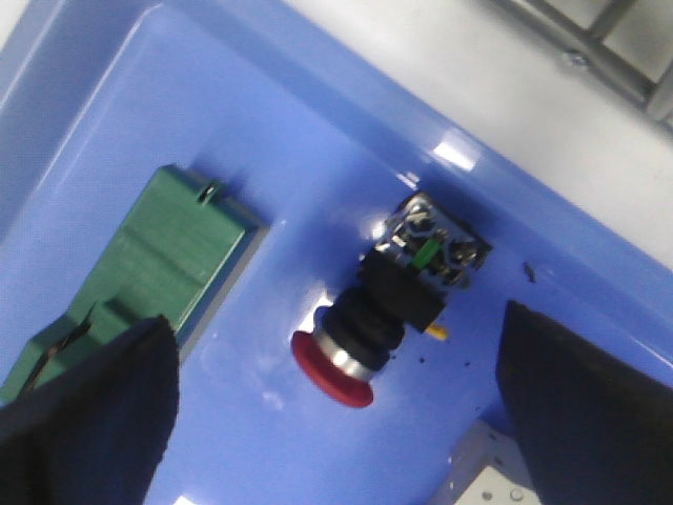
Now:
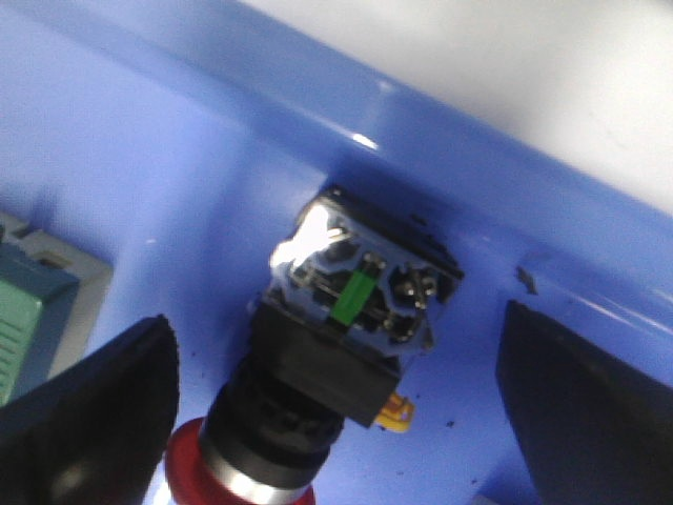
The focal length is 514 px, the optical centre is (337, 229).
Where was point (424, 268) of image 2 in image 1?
[471, 242]
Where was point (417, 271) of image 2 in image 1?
[466, 244]
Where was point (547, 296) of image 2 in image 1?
[541, 285]
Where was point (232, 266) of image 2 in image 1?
[344, 237]
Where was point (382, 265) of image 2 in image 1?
[446, 236]
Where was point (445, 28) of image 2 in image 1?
[499, 114]
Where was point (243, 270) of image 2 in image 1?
[350, 241]
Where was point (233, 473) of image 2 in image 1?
[337, 350]
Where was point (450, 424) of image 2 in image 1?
[467, 364]
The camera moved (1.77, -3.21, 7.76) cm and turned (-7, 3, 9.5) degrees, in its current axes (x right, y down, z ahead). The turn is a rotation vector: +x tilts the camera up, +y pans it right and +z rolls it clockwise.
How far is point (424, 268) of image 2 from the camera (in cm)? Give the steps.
In image 1: (471, 242)
Lens distortion: small
With the camera's turn undone = (471, 242) rotated by (7, -3, -9.5) degrees = (439, 160)
Disparity in y = 160 − 268 = -108 px
Pixels from centre = 160 − 229 = -69 px
Depth = (focal length × move down − pixels from centre × move ahead) ÷ disparity = (514 × (-3.21) − (-69) × 7.76) ÷ (-108) = (-1649.94 − (-535.44)) ÷ (-108) = -1114.5 ÷ (-108) = 10.3 cm
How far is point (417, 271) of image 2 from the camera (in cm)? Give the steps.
In image 1: (466, 244)
Lens distortion: small
With the camera's turn undone = (466, 244) rotated by (7, -3, -9.5) degrees = (434, 162)
Disparity in y = 162 − 271 = -109 px
Pixels from centre = 162 − 229 = -67 px
Depth = (focal length × move down − pixels from centre × move ahead) ÷ disparity = (514 × (-3.21) − (-67) × 7.76) ÷ (-109) = (-1649.94 − (-519.92)) ÷ (-109) = -1130.02 ÷ (-109) = 10.4 cm
